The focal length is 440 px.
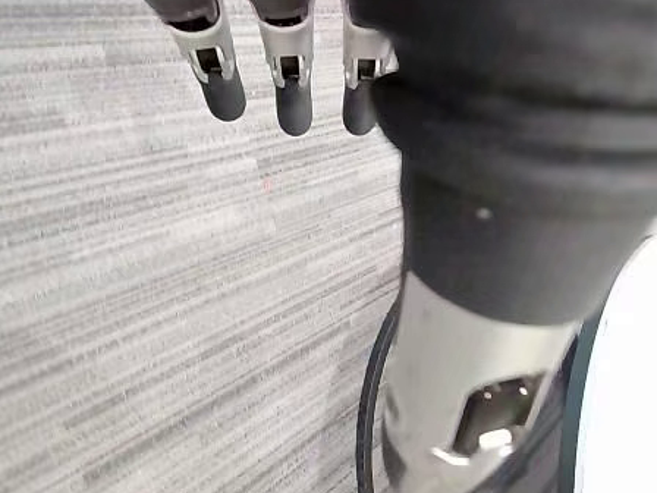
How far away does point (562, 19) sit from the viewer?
0.138ft

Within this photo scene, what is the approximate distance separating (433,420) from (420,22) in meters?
0.063

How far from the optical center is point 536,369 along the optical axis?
0.221 ft

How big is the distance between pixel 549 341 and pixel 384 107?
0.135 feet

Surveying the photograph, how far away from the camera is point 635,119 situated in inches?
1.86

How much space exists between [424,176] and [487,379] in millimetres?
34

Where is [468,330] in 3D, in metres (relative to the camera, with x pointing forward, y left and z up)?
(0.064, -0.020, -0.012)

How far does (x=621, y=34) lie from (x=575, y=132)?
0.010 m

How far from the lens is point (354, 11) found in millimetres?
63

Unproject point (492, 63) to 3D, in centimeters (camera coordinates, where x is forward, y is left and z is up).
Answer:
(4.6, -1.7, 1.9)

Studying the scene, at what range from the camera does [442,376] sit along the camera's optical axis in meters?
0.072

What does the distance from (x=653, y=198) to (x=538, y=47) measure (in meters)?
0.024

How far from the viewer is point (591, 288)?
0.193 ft

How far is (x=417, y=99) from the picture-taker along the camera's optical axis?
56 mm

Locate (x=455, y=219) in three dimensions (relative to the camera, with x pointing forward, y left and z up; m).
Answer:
(0.057, -0.016, 0.004)

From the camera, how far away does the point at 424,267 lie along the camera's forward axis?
0.066 metres

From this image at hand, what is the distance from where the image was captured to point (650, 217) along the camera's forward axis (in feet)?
0.179

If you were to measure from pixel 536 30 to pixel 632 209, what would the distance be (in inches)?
0.96
